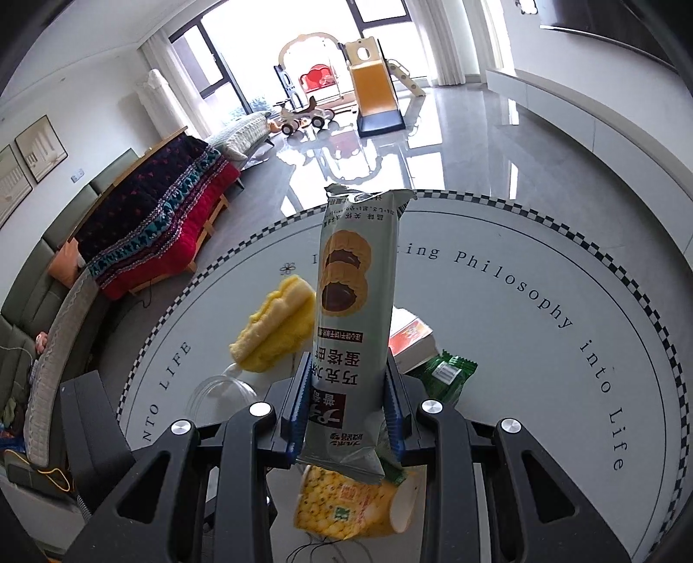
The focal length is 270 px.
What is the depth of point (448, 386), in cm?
16.5
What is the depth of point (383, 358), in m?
0.095
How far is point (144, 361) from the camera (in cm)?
34.3
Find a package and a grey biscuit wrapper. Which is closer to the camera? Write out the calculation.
Package: at (338, 507), depth ~ 13.5 cm
Grey biscuit wrapper: at (359, 231), depth ~ 9.7 cm
Comparison: 9.7 < 13.5
Answer: grey biscuit wrapper
